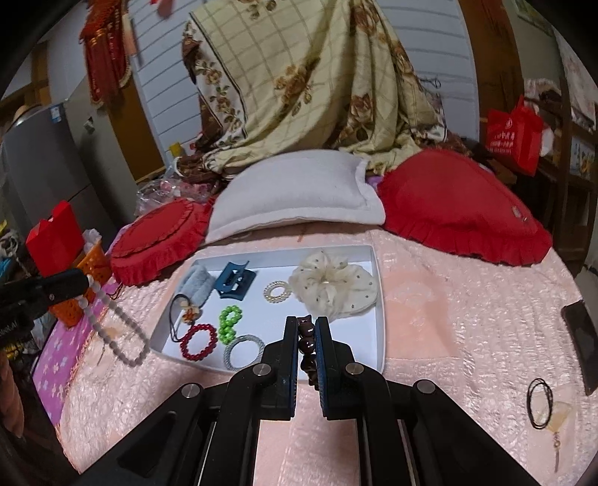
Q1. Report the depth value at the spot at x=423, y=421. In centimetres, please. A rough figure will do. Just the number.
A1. 5

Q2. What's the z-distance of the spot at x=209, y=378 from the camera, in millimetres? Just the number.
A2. 264

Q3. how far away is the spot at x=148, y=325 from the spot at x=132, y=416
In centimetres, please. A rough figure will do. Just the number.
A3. 18

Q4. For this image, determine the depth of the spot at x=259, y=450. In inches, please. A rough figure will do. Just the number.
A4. 7

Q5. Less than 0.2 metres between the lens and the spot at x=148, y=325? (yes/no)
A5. No

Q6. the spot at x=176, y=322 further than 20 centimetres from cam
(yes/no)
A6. Yes

